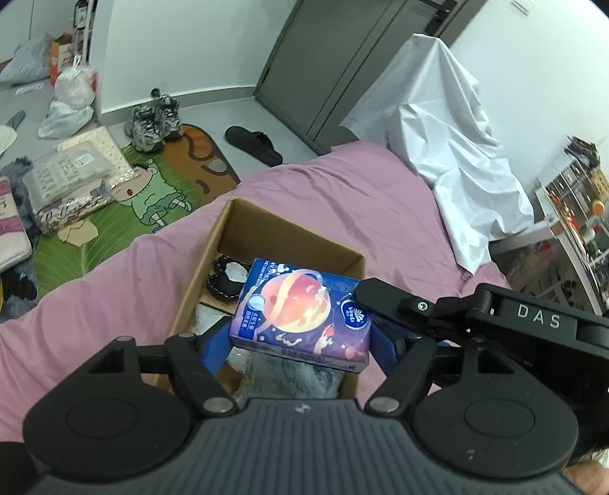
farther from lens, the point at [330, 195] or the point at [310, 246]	the point at [330, 195]
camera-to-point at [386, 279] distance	0.39 meters
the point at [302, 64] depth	1.15 meters
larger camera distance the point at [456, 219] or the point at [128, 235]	the point at [128, 235]
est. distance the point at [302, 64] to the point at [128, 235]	1.09 meters
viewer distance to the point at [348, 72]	1.04 meters
